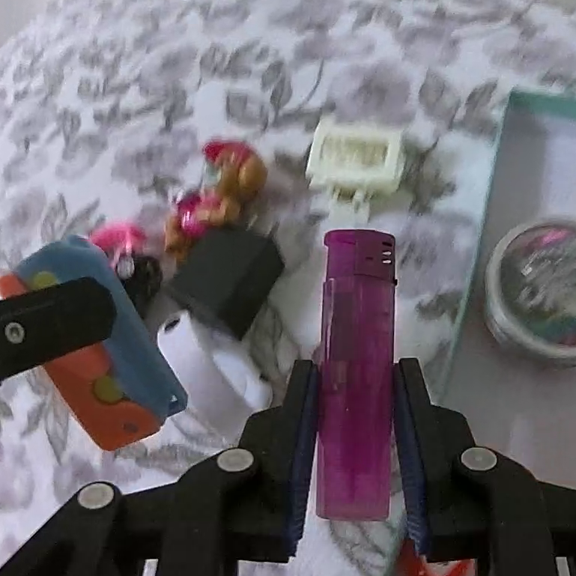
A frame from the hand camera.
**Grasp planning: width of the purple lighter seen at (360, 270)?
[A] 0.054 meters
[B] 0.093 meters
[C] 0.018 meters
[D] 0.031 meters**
C

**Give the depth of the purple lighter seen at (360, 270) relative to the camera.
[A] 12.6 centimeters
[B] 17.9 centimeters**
A

